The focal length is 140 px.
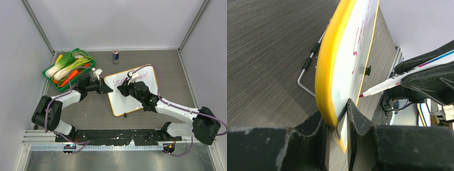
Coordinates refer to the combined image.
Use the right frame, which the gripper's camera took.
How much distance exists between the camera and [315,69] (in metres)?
0.279

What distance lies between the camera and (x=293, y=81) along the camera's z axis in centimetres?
23.8

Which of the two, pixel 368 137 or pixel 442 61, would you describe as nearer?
pixel 368 137

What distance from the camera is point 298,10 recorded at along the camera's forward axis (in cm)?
26.5

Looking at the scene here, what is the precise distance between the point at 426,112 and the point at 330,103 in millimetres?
1058

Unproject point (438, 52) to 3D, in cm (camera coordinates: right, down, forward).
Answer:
(10.0, -3.4, 14.0)

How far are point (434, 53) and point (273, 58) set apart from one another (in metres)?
0.215

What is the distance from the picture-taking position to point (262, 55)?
0.673ft

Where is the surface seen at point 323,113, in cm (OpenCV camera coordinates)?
(-1.0, 1.5, 7.8)

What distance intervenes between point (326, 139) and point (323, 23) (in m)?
0.296

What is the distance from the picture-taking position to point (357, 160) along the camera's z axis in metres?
0.061

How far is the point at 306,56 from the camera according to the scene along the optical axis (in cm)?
26.6

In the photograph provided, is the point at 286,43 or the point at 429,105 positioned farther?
the point at 429,105

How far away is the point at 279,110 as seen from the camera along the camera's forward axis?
0.213m

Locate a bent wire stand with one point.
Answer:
(307, 63)

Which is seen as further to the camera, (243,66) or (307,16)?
(307,16)

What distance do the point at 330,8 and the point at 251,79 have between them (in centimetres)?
25.9

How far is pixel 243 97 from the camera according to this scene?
0.180 m
